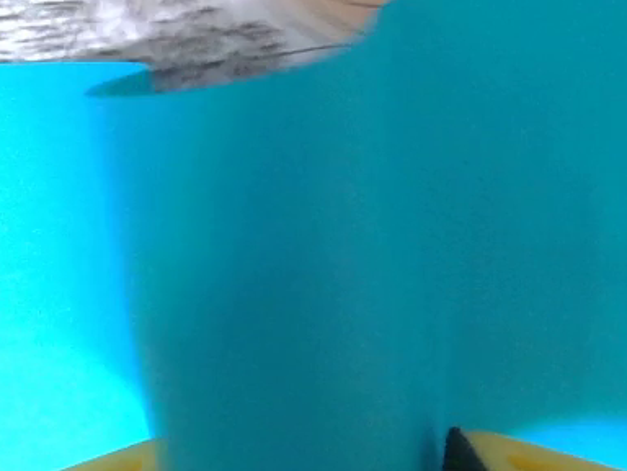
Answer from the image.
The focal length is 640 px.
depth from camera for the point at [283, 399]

2.8 in

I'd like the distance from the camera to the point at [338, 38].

3.4 in

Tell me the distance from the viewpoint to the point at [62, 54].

3.6 in

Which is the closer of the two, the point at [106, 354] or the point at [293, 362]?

the point at [293, 362]

